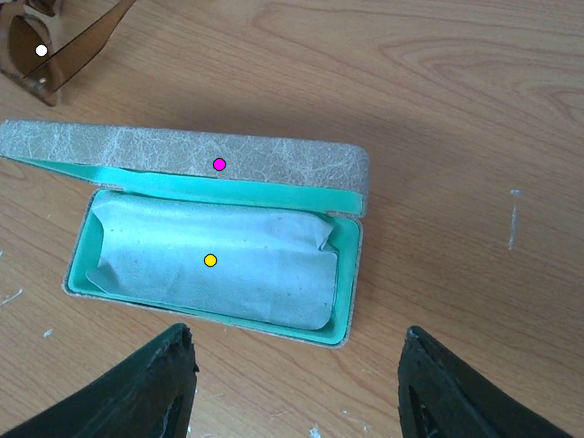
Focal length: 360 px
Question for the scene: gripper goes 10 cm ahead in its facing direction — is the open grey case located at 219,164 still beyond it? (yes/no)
No
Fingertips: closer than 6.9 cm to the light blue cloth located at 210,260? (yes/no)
No
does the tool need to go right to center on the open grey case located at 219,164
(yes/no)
No
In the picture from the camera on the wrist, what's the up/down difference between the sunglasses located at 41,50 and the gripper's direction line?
The up/down move of the end effector in its own frame that lines it up with the sunglasses located at 41,50 is 6.2 cm up.
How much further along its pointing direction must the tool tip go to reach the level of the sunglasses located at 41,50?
Along where the gripper points, the separation between its tips and the sunglasses located at 41,50 is 20.5 cm.
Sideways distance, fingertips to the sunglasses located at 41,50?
To line the gripper up with the sunglasses located at 41,50, it needs to move 18.2 cm left.
